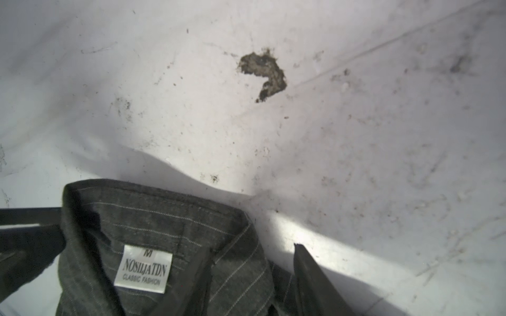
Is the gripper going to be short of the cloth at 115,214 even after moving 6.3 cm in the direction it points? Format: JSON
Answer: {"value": false}
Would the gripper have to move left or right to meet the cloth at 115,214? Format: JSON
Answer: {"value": "left"}
